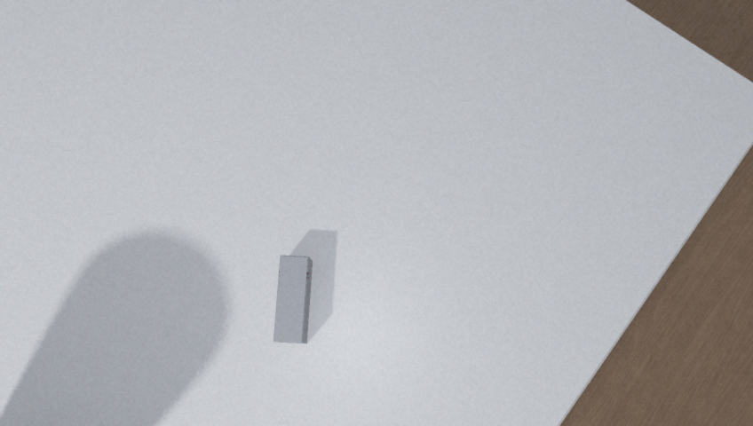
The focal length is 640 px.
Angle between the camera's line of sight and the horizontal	78°
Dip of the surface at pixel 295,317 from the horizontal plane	0°
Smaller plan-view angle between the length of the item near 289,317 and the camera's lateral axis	87°
